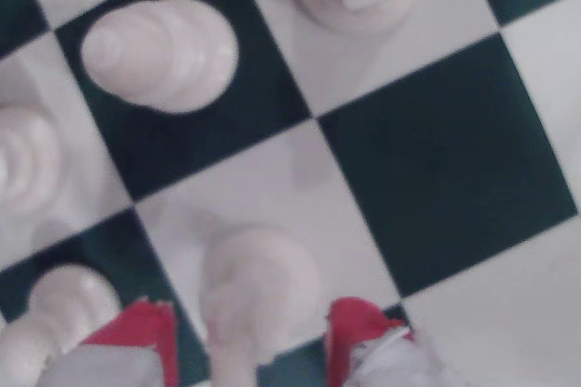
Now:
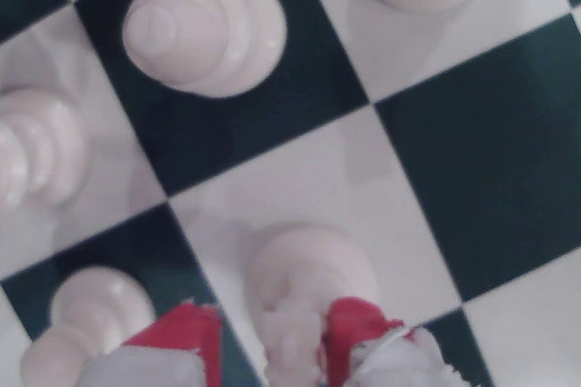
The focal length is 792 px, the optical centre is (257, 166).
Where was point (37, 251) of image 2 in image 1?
[17, 252]
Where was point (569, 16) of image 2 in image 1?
[497, 34]
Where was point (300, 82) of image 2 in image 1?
[250, 99]
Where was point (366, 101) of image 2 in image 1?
[309, 116]
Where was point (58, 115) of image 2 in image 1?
[38, 130]
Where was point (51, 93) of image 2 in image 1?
[33, 110]
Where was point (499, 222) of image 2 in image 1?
[433, 224]
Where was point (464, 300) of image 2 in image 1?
[402, 296]
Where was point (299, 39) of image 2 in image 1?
[249, 60]
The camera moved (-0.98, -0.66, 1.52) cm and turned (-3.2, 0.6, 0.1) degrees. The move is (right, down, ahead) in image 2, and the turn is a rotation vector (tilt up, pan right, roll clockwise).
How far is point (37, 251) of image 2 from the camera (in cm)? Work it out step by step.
Match in image 1: (17, 252)
Lens distortion: too large to triangulate
Estimated depth ≈ 13.8 cm
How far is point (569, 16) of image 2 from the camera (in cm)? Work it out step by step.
Match in image 1: (497, 34)
Lens distortion: too large to triangulate
Estimated depth ≈ 12.0 cm
